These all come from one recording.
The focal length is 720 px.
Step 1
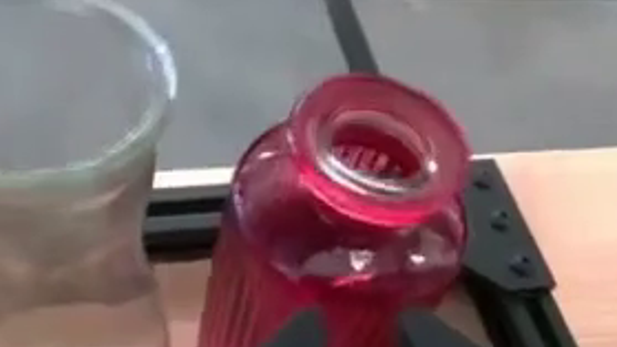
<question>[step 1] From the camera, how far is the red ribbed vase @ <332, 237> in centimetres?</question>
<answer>About 13.4 centimetres</answer>
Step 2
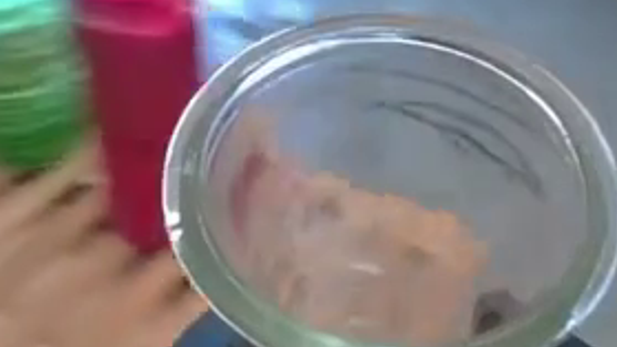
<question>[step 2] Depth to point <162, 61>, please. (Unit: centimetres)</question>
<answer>About 26.0 centimetres</answer>
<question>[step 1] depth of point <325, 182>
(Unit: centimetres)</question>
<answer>About 12.5 centimetres</answer>
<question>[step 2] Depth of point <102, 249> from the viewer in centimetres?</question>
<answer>About 32.5 centimetres</answer>
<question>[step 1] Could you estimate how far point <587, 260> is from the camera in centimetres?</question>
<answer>About 30.1 centimetres</answer>
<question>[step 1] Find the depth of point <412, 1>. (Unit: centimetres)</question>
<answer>About 190.0 centimetres</answer>
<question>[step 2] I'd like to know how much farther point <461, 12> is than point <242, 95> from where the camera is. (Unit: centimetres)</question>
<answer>About 241.8 centimetres</answer>
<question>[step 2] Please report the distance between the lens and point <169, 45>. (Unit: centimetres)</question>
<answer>About 25.7 centimetres</answer>
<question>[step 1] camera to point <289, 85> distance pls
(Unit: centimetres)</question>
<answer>About 160.1 centimetres</answer>
